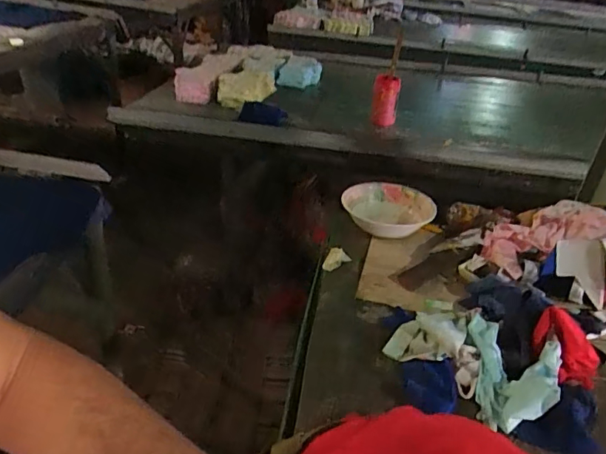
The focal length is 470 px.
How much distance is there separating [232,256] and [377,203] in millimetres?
1446

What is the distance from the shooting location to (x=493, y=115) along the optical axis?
206.2 centimetres

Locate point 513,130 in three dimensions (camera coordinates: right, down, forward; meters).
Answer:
(0.790, -0.361, 1.722)

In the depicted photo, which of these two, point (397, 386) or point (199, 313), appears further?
point (199, 313)

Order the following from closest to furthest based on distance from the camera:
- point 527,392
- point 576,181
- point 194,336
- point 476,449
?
1. point 476,449
2. point 527,392
3. point 576,181
4. point 194,336

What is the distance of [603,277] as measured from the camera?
30.88 inches

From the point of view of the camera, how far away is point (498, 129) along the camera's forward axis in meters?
1.804

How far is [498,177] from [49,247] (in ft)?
4.313

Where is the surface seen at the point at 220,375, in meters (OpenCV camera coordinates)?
(-0.311, 0.563, 1.808)

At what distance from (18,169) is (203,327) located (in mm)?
1107

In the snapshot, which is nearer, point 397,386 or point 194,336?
point 397,386

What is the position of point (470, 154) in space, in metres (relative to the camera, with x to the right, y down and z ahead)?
(0.554, -0.238, 1.529)

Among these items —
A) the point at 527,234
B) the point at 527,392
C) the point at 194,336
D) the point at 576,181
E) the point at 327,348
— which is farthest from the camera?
the point at 194,336

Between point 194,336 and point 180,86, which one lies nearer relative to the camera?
point 180,86

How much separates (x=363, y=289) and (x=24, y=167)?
842 millimetres

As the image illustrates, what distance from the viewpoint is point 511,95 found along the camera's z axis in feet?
7.306

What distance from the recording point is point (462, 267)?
0.868m

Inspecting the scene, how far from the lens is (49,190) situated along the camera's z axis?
112.8cm

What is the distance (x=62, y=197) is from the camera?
1.123 meters

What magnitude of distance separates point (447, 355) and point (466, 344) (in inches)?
2.01

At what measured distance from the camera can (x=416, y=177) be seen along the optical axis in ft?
5.394

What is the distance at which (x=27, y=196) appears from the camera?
1.128 metres

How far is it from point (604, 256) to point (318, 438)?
0.581 meters
